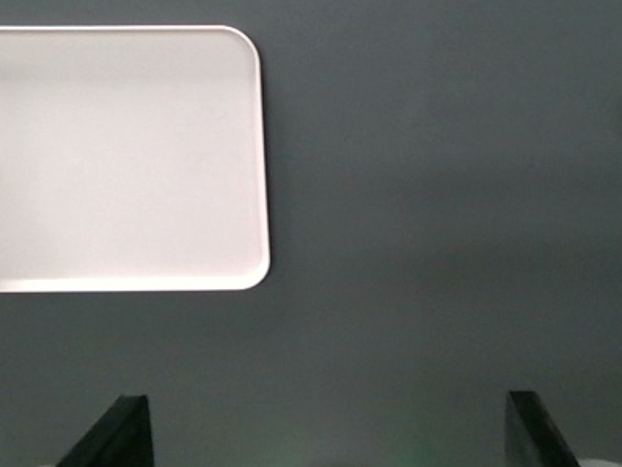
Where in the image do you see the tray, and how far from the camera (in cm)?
(x=98, y=153), 59.3cm
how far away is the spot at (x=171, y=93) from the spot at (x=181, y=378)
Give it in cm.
30.3
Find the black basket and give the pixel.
can't see any black basket
